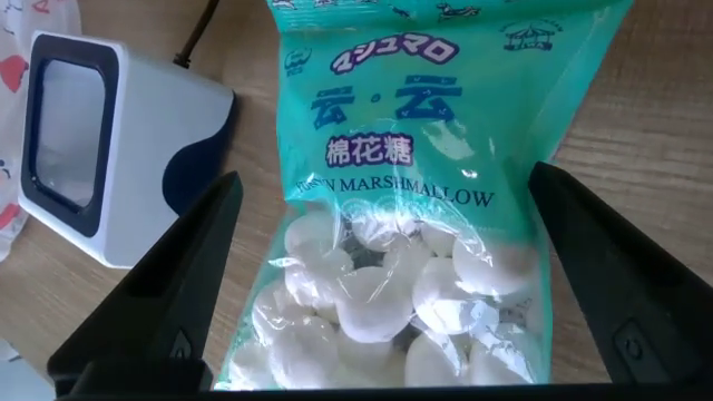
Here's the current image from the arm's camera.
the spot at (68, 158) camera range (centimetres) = 18
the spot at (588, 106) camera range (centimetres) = 14
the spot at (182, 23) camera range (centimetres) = 25
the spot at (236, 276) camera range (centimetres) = 20
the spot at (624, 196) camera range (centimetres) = 13
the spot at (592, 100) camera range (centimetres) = 14
